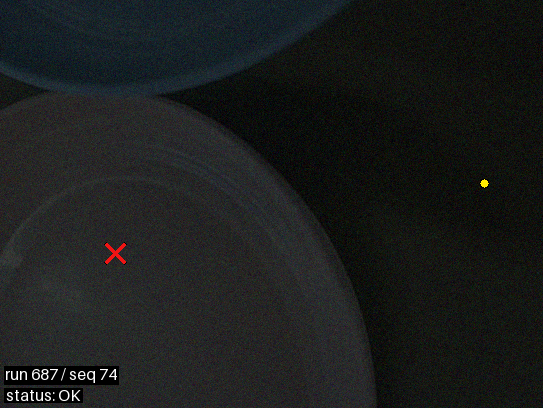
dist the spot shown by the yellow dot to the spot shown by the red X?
About 14.2 cm.

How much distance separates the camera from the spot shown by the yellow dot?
About 25.5 cm.

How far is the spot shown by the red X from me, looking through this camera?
About 29.3 cm.

